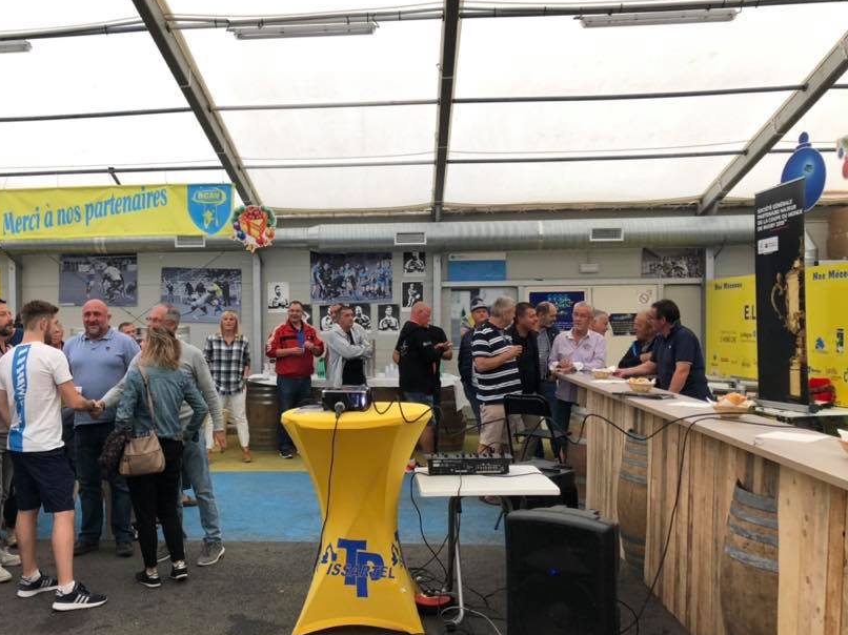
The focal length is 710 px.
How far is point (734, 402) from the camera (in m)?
2.98
